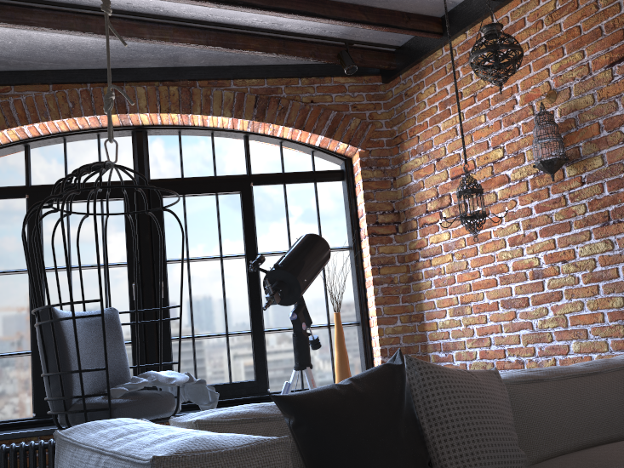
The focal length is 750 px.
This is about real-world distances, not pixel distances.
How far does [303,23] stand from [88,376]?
240 centimetres

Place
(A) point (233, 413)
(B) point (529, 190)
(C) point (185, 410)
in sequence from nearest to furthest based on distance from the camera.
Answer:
(A) point (233, 413) → (B) point (529, 190) → (C) point (185, 410)

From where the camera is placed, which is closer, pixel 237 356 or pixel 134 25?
pixel 134 25

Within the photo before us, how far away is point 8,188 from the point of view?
4.94m

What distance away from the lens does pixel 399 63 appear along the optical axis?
495cm

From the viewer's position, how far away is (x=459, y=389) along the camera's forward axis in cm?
217

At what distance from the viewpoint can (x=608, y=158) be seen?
11.5 feet

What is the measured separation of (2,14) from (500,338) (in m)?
3.15

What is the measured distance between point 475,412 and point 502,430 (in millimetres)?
112

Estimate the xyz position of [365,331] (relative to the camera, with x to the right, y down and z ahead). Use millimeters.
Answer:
(362, 656, 5086)

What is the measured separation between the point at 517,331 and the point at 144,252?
2.43 m

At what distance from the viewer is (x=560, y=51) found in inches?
148

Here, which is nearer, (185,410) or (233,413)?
(233,413)

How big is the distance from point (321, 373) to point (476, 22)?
38.7m

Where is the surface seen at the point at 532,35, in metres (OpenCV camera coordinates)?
(1.16, -1.04, 3.94)

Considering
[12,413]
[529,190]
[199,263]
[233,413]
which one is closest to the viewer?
[233,413]

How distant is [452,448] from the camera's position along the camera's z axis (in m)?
2.07

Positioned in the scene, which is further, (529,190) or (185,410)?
(185,410)

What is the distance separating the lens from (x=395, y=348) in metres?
4.89

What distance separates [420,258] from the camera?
15.9ft

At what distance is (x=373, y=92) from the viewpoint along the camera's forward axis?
5173 millimetres

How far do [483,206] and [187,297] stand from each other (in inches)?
1543

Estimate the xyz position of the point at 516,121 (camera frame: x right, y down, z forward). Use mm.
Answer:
(1102, -608, 4047)
